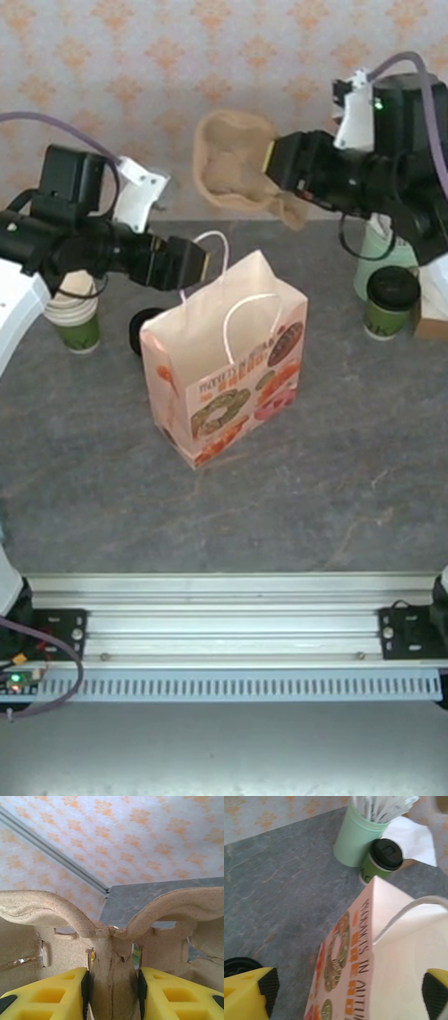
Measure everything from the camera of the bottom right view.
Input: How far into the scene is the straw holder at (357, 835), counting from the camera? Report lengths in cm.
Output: About 43.3 centimetres.
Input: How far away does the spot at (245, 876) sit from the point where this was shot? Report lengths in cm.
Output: About 43.2 centimetres.
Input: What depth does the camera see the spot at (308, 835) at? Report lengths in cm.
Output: About 53.7 centimetres.
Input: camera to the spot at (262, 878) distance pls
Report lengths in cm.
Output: About 44.2 centimetres.
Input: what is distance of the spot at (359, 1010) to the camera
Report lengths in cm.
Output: About 13.9 centimetres.
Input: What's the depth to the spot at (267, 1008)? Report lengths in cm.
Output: About 8.8 centimetres.
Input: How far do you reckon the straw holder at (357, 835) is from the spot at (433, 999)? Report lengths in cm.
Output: About 41.1 centimetres.
